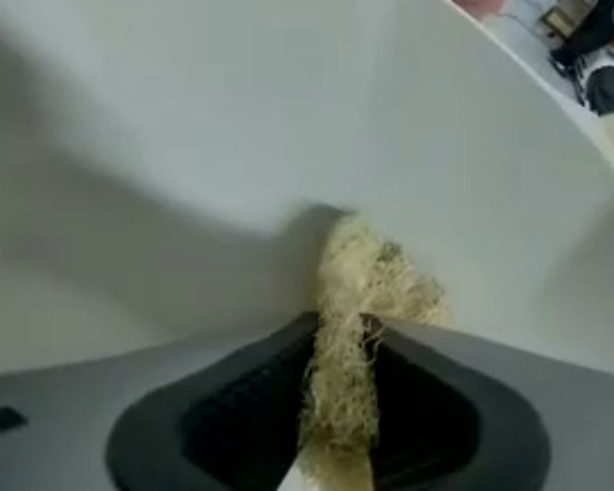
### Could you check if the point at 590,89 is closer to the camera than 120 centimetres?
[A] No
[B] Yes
[A]

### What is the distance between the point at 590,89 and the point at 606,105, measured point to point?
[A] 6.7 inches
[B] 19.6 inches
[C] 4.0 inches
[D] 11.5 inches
[D]

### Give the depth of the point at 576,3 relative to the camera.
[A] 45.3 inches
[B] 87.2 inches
[B]

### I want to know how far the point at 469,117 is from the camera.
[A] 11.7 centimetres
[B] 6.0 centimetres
[A]

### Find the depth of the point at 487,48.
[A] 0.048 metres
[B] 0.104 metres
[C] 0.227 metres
[B]

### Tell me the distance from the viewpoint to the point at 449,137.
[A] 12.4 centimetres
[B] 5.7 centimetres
[A]

